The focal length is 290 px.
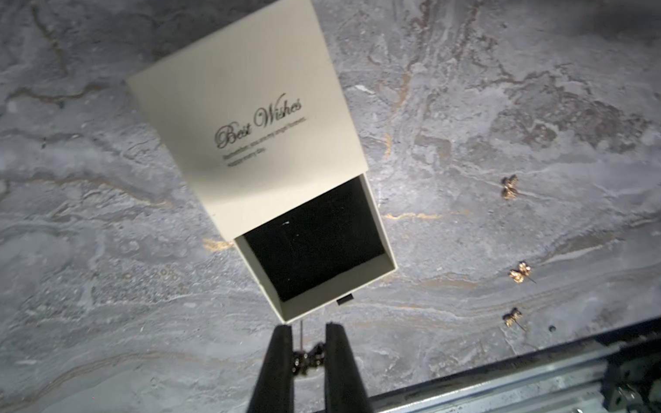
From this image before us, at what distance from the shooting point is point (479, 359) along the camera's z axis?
0.921 feet

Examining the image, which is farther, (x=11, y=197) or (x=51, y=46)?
(x=11, y=197)

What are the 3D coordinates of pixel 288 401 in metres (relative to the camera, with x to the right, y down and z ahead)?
(-0.010, 0.040, 0.069)

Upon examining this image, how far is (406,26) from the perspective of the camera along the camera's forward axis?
153mm

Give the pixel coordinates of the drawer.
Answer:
(315, 246)

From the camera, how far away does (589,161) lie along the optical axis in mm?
218

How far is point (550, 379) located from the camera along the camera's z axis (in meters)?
0.315

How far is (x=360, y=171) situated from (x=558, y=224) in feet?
0.606

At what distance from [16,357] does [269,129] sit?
0.223 m

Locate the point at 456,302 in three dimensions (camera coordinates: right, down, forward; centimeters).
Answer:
(9.8, 6.9, 24.6)

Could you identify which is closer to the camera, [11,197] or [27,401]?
[11,197]

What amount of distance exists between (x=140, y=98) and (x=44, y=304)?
15.3 cm

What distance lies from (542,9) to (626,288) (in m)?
0.250

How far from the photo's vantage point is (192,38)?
0.133m

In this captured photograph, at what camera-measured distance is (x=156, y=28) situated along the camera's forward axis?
0.128 m

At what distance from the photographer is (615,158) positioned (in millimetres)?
221

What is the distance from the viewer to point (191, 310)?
197 mm

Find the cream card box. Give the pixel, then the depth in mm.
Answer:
(256, 112), 120 mm

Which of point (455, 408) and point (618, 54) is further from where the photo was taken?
point (455, 408)
